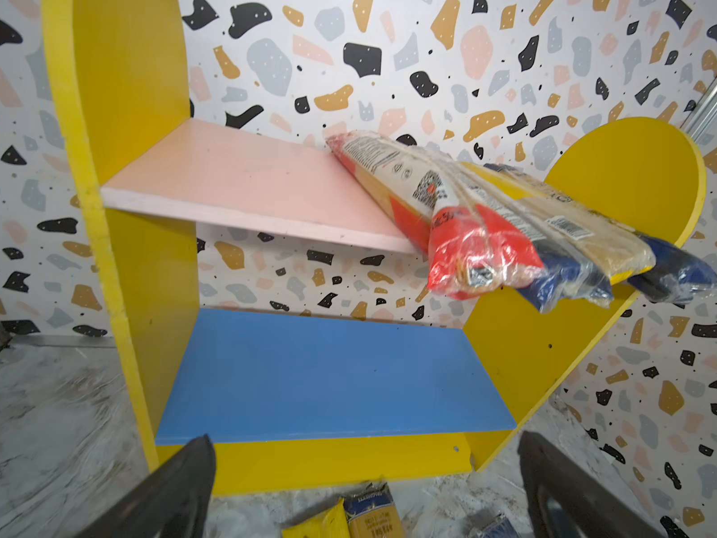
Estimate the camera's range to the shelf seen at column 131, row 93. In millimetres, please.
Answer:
Its depth is about 213 millimetres.
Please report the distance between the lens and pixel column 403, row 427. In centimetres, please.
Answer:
I'd estimate 40.3 centimetres.
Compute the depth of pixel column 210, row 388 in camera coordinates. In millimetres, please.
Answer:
Around 382 millimetres.
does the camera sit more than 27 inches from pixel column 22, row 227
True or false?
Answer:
false
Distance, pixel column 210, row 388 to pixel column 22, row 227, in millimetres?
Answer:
Roughly 367 millimetres in a straight line.
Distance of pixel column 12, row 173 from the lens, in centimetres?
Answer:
That's 42.1 centimetres.
